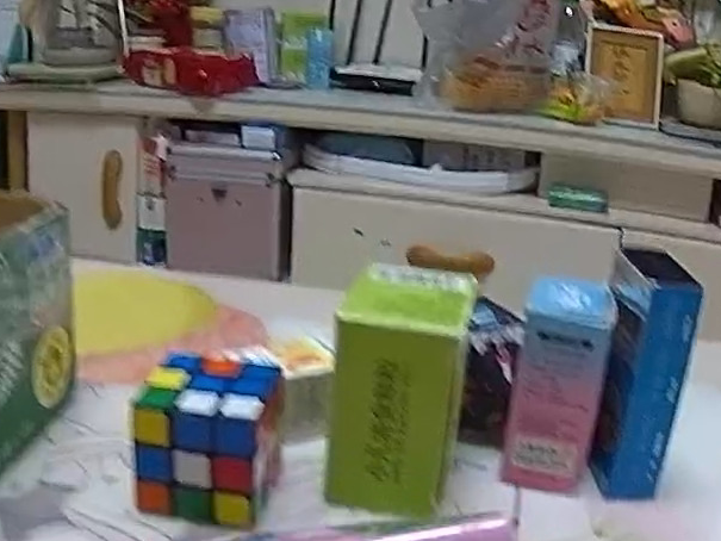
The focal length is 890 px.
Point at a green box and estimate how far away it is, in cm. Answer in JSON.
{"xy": [399, 318], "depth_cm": 32.4}
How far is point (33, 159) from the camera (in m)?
1.53
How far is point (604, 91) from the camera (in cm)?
127.8
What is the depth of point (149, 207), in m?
1.50
